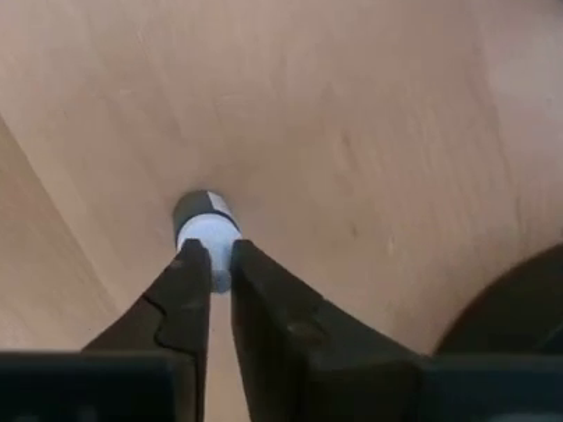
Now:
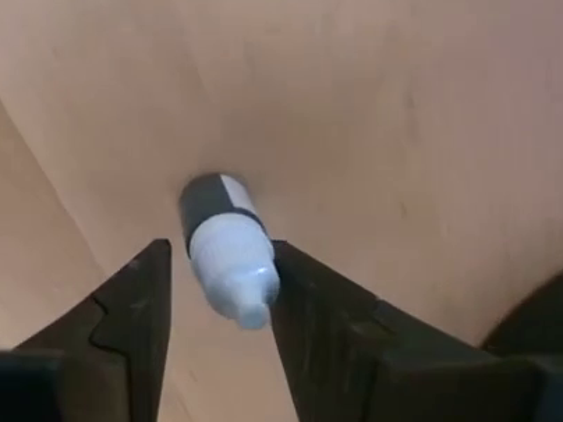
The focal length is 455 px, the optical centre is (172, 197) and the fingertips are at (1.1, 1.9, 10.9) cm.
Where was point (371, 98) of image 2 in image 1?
[316, 138]
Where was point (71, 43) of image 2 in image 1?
[78, 106]
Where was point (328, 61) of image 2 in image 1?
[280, 111]
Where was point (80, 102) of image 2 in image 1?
[85, 149]
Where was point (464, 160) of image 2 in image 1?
[397, 187]
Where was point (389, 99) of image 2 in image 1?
[330, 139]
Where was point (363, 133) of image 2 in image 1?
[311, 165]
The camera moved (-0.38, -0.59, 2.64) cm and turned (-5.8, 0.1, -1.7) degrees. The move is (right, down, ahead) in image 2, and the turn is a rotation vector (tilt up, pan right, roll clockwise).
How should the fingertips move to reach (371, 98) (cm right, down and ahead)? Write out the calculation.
In image 1: (316, 138)
Lens distortion: small
With the camera's turn undone = (316, 138) rotated by (5.8, -0.1, 1.7) degrees = (320, 95)
Disparity in x = 320 − 371 = -51 px
Pixels from centre = 320 − 172 = 148 px
Depth = (focal length × move right − pixels from centre × move ahead) / disparity = (455 × (-0.38) − 148 × 2.64) / (-51) = (-172.9 − 390.72) / (-51) = -563.62 / (-51) = 11.1 cm
Right of the camera = (x − centre x) × depth / focal length = (371 − 172) × 11.1 / 455 = 4.9 cm
Down from the camera = (y − centre y) × depth / focal length = (98 − 197) × 11.1 / 455 = -2.4 cm
From the fingertips = (right, down, depth) − fingertips = (4.9, -2.4, 11.1) − (1.1, 1.9, 10.9) = (3.8, -4.3, 0.2) cm
If I closed now, would that point be between the fingertips? no
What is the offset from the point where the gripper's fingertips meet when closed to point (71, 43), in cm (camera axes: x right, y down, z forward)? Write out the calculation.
In image 1: (78, 106)
Lens distortion: small, but the parallax is too slight for a reliable depth
Estimated depth ≈ 10.3 cm
Right of the camera = (x − centre x) × depth / focal length = (71 − 172) × 10.3 / 455 = -2.3 cm
Down from the camera = (y − centre y) × depth / focal length = (43 − 197) × 10.3 / 455 = -3.5 cm
From the fingertips = (right, down, depth) − fingertips = (-2.3, -3.5, 10.3) − (1.1, 1.9, 10.9) = (-3.4, -5.4, -0.6) cm
If I closed now, would that point be between the fingertips? no
